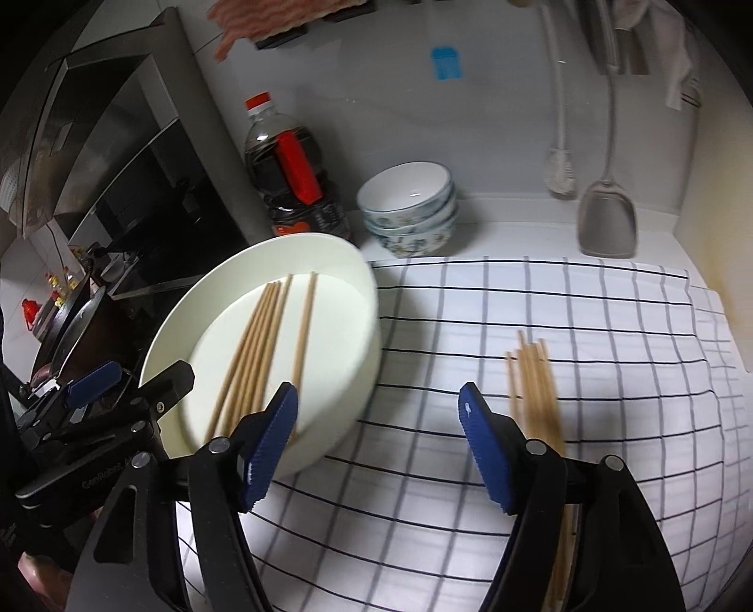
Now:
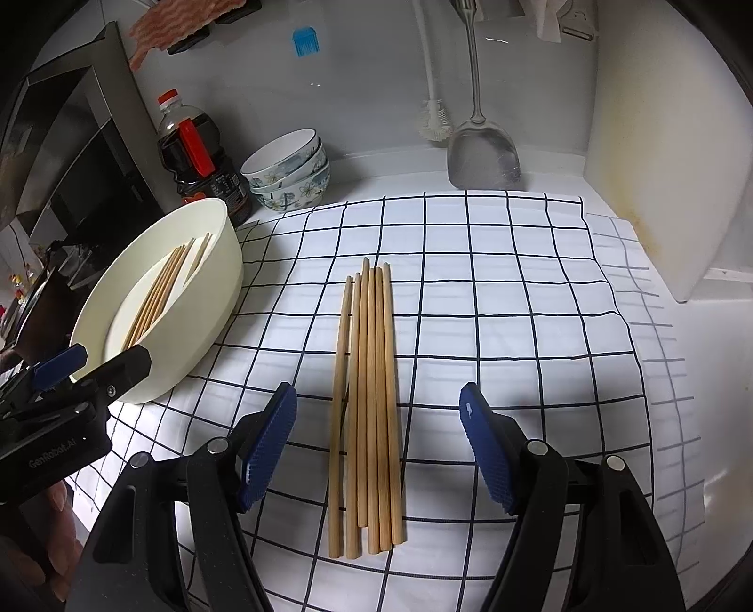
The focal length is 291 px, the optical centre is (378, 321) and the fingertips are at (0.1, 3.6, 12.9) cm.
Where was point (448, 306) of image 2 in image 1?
[600, 389]
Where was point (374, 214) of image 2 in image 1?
[519, 277]
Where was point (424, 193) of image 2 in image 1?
[564, 259]
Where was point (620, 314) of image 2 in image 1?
[714, 391]
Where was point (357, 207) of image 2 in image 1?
[499, 267]
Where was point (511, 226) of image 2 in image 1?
[638, 302]
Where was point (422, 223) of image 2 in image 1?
[566, 293]
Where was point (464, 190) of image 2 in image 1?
[599, 259]
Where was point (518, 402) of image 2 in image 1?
[649, 476]
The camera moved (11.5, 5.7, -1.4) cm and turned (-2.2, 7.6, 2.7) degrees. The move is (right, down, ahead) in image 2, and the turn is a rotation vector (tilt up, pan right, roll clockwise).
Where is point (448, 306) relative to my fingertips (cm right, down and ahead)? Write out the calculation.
Same point in image 1: (600, 389)
Lens distortion: too large to triangulate
Depth by eye ~ 23.9 cm
Right of the camera ~ 5.9 cm
Down from the camera ~ -1.2 cm
Offset = (right, down, depth) - fingertips = (5.9, -1.2, 23.9) - (0.1, 3.6, 12.9) = (5.8, -4.8, 11.0) cm
Between the fingers? no
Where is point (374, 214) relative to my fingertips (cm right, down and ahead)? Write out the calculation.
Same point in image 1: (519, 277)
Lens distortion: too large to triangulate
Depth by eye ~ 31.3 cm
Right of the camera ~ -0.4 cm
Down from the camera ~ -12.0 cm
Offset = (right, down, depth) - fingertips = (-0.4, -12.0, 31.3) - (0.1, 3.6, 12.9) = (-0.5, -15.6, 18.4) cm
Between the fingers? no
